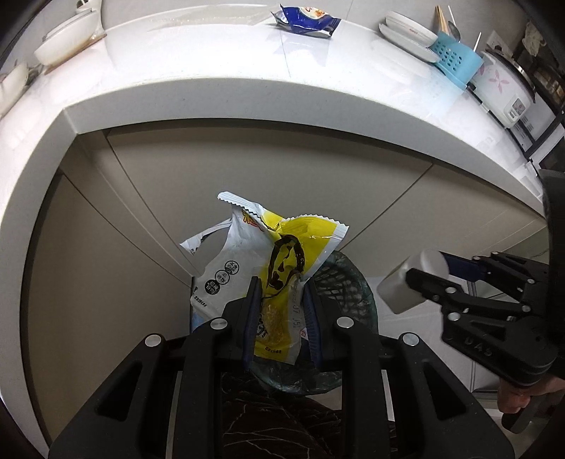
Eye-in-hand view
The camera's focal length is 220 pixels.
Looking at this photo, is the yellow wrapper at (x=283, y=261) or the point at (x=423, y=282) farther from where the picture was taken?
the point at (x=423, y=282)

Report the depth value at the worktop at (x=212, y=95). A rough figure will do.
13 cm

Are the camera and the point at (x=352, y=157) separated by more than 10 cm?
yes

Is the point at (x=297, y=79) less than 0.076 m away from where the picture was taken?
no

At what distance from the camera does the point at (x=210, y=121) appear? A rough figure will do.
17 cm

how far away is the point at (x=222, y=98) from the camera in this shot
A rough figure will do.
13 cm

